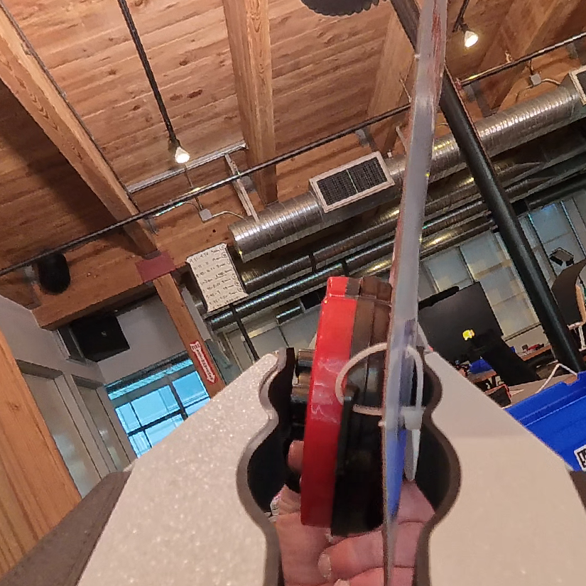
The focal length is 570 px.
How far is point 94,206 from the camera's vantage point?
16.932ft

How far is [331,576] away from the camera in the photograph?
0.231m

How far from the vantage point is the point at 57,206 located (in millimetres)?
4976

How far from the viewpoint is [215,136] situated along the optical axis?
5084 mm

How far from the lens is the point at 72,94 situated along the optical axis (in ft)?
13.170

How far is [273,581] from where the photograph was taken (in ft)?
0.224

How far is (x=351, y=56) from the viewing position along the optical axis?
488.3 centimetres

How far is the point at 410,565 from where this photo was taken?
205mm

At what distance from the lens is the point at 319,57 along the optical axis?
471.8 cm

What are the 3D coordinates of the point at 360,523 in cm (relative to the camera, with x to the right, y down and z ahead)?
(1.7, 5.9, 13.4)
